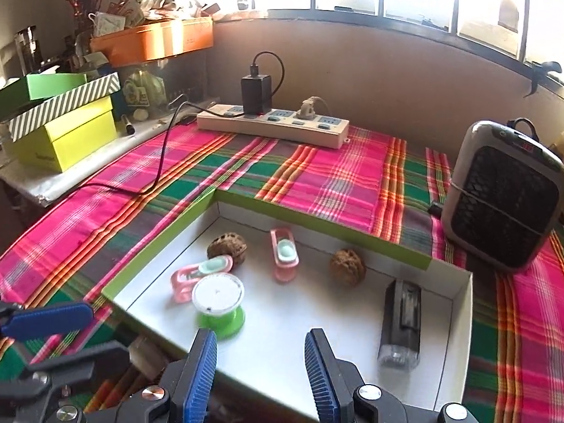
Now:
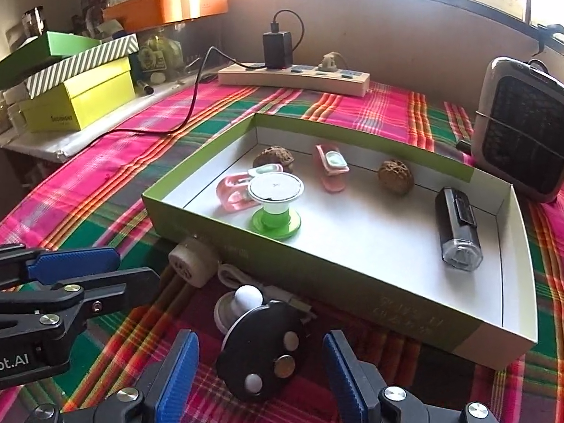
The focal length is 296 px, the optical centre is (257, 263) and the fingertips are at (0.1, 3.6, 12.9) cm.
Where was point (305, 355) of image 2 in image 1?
out of view
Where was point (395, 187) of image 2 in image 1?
[344, 281]
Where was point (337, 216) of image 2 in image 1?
[282, 311]
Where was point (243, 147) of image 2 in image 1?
[203, 223]
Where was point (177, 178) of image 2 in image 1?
[133, 270]
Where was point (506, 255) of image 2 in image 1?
[451, 350]
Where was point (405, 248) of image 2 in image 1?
[344, 347]
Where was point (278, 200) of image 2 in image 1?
[217, 310]
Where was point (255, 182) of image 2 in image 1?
[200, 285]
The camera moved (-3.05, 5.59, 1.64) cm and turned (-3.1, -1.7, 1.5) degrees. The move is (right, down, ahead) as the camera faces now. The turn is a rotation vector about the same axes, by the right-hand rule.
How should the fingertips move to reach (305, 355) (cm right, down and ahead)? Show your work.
In image 1: out of view, so can't triangulate
Estimated depth ≈ 14.0 cm
Right of the camera ≈ 2.4 cm
Down from the camera ≈ 4.6 cm
Offset = (right, down, depth) - fingertips = (2.4, 4.6, 14.0) - (0.1, 3.6, 12.9) = (2.3, 1.0, 1.1) cm
Would closing now pinch that exact spot? maybe
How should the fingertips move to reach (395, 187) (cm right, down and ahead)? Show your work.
In image 1: (344, 281)
Lens distortion: too large to triangulate
Estimated depth ≈ 19.9 cm
Right of the camera ≈ 10.3 cm
Down from the camera ≈ -5.6 cm
Offset = (right, down, depth) - fingertips = (10.3, -5.6, 19.9) - (0.1, 3.6, 12.9) = (10.2, -9.2, 7.0) cm
Would closing now pinch that exact spot? no
